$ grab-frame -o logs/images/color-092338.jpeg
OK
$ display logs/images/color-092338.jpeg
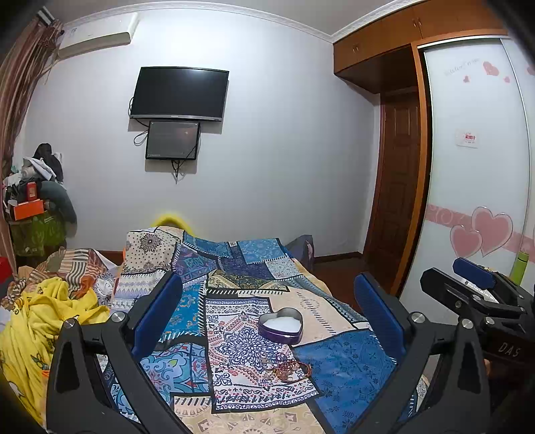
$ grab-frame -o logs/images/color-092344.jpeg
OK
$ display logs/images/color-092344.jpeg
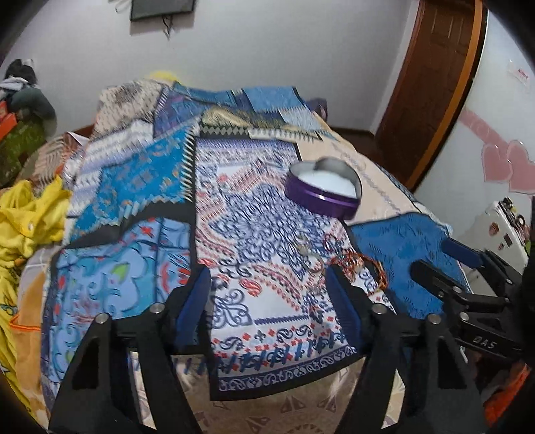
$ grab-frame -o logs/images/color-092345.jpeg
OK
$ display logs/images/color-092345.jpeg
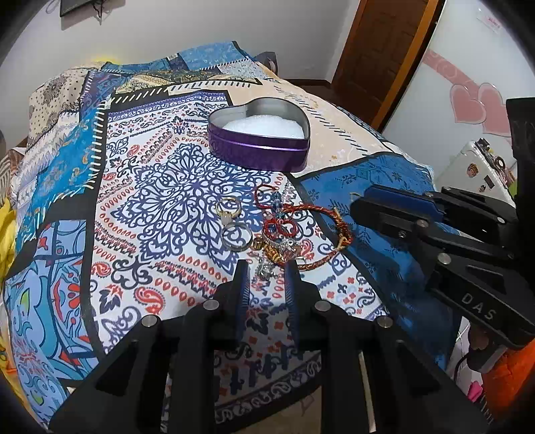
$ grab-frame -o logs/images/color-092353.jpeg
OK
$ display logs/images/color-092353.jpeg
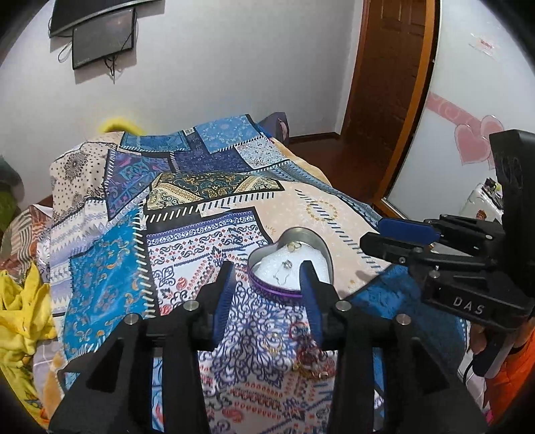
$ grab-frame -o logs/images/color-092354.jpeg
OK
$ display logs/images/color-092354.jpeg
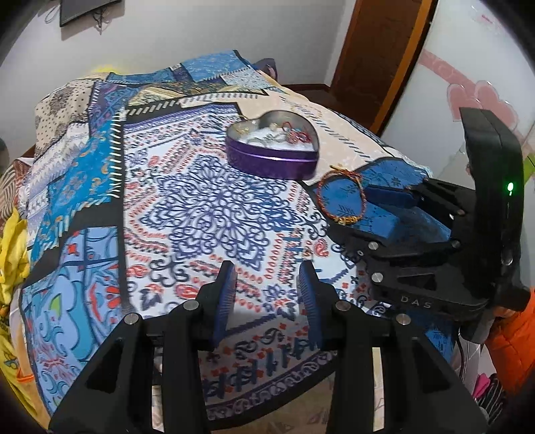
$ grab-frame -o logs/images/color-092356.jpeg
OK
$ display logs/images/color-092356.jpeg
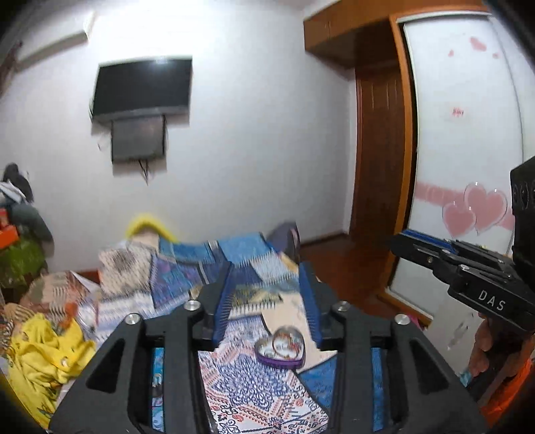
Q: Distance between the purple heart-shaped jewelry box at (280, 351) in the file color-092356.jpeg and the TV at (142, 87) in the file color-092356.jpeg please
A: Approximately 1.56 m.
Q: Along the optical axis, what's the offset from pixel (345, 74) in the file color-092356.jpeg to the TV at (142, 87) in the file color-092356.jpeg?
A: That's about -0.83 m.
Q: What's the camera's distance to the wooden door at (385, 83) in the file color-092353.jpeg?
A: That's 1.32 m.
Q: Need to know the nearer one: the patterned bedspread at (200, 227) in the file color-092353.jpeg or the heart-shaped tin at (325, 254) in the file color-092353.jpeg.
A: The heart-shaped tin is closer to the camera.
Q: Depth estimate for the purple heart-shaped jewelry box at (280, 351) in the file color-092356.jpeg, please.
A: 0.33 m from the camera.
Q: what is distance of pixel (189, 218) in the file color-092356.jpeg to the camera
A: Roughly 1.48 m from the viewpoint.
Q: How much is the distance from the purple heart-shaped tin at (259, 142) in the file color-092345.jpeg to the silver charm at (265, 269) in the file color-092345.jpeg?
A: The distance is about 0.10 m.
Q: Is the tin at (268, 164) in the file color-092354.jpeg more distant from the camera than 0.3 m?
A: no
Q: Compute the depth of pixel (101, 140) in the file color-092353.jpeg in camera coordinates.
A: Looks like 0.46 m.
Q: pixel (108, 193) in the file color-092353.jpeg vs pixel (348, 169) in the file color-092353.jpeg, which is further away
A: Pixel (348, 169) in the file color-092353.jpeg is further away.
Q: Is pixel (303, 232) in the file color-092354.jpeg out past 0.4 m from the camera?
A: no
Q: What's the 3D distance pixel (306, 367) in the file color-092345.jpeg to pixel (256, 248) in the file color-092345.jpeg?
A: I get 0.08 m.
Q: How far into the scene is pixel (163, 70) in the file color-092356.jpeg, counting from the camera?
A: Approximately 1.02 m.
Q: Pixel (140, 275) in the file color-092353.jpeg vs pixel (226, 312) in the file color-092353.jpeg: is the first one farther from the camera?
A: yes
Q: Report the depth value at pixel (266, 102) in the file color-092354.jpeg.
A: Roughly 0.31 m from the viewpoint.
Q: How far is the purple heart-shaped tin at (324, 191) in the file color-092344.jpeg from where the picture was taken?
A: Estimated at 0.22 m.
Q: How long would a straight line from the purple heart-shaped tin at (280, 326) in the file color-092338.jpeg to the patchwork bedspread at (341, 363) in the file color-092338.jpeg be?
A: It comes to 0.16 m.
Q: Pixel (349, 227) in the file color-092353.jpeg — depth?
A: Maybe 0.31 m.
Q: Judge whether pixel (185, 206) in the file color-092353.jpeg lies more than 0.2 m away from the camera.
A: yes
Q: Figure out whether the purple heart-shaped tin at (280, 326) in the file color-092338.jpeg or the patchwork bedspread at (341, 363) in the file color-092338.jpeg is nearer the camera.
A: I'd say the patchwork bedspread.
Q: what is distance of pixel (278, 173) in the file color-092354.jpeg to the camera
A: Looks like 0.20 m.
